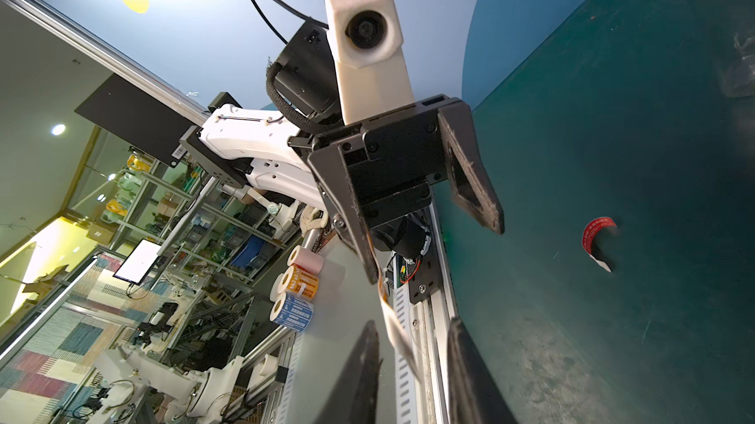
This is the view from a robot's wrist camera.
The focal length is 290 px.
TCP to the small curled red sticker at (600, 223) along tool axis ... 0.214 metres.
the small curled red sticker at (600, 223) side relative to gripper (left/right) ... Right.
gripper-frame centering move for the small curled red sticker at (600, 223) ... 0.223 metres right / 0.108 metres down.
